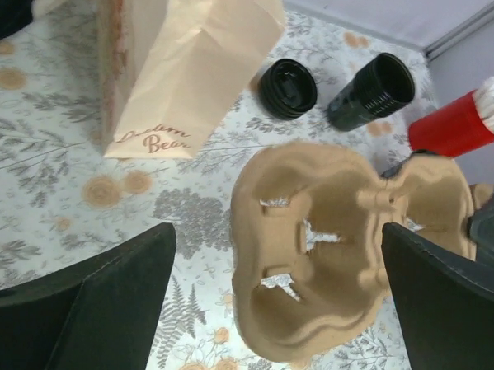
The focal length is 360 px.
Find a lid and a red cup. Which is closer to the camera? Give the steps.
Lid: pixel (287, 82), depth ≈ 56.6 cm
Red cup: pixel (449, 132), depth ≈ 67.8 cm
Depths: 56.6 < 67.8
Answer: lid
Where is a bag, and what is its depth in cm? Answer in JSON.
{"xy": [190, 30], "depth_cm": 27.6}
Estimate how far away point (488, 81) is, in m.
0.631
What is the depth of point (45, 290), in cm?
7.6
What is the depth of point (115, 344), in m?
0.096
